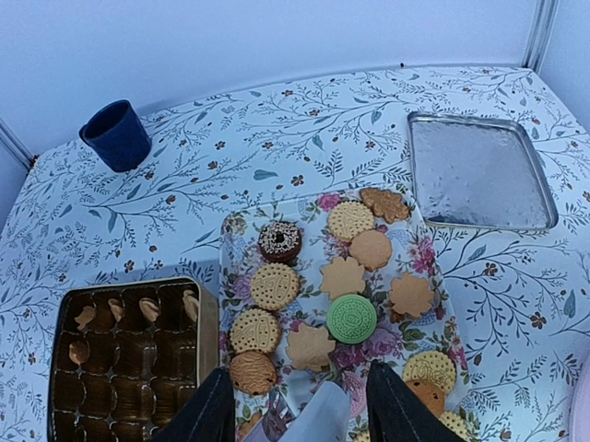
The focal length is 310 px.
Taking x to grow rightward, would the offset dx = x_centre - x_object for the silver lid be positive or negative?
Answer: negative
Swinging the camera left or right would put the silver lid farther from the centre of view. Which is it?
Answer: left
